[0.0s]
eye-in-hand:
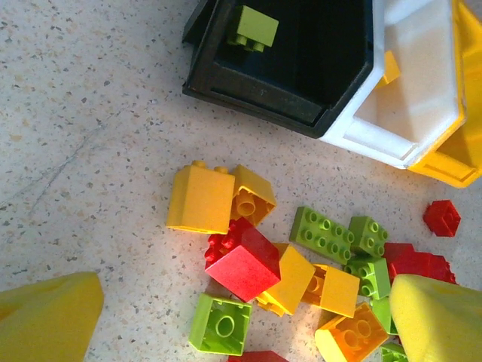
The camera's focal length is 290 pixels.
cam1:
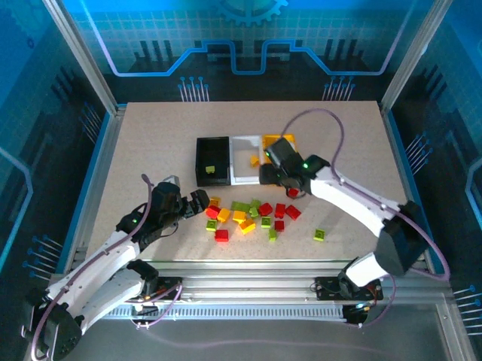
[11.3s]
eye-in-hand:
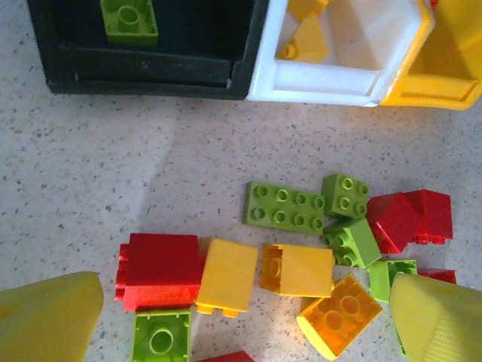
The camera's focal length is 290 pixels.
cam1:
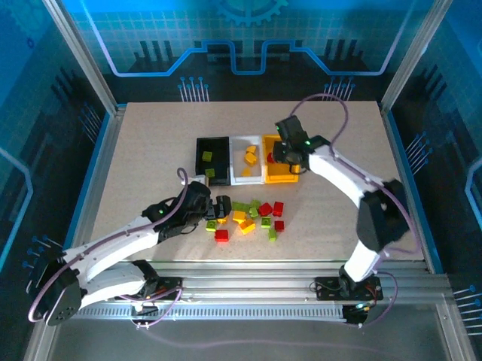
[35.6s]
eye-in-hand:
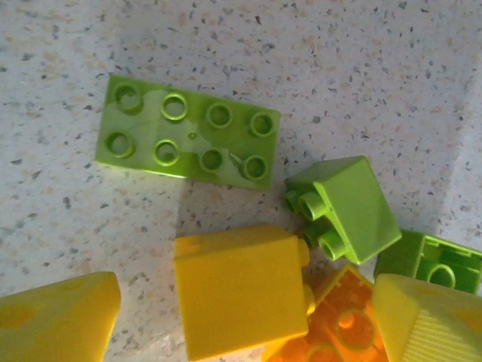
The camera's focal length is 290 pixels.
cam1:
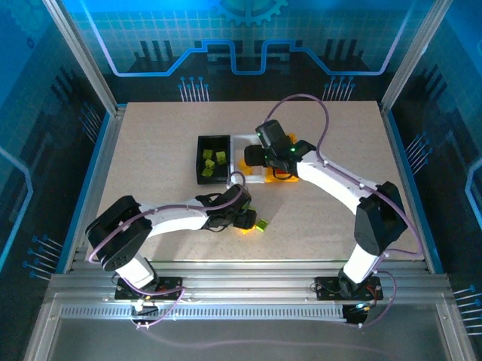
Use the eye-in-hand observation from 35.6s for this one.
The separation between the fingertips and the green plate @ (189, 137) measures 55 mm.
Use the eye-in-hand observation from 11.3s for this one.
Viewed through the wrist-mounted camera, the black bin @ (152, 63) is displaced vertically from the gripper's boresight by 56 mm up.
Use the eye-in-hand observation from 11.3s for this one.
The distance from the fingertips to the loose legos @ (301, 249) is 107 mm.
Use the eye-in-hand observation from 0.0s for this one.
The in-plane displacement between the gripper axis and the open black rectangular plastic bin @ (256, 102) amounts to 7 mm to the right and 28 mm up.
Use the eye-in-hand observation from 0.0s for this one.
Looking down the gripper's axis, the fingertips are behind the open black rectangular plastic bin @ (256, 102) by 144 mm.
